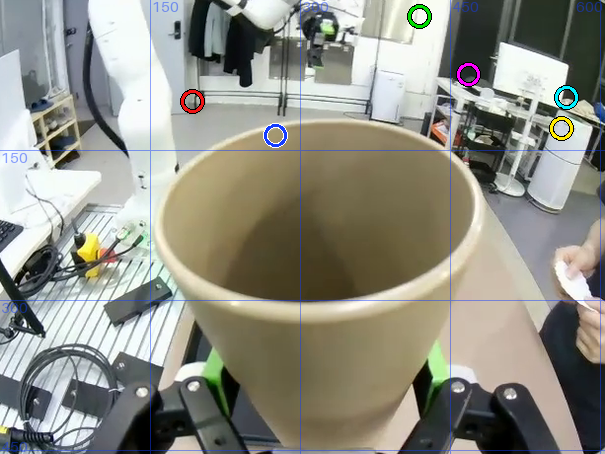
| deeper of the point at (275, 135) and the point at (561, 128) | The point at (561, 128). |
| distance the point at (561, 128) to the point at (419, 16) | 2.2 m. |
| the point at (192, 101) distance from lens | 4.0 m. |
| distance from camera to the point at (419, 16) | 3.5 m. |
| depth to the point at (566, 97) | 3.7 m. |
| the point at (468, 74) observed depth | 3.9 m. |
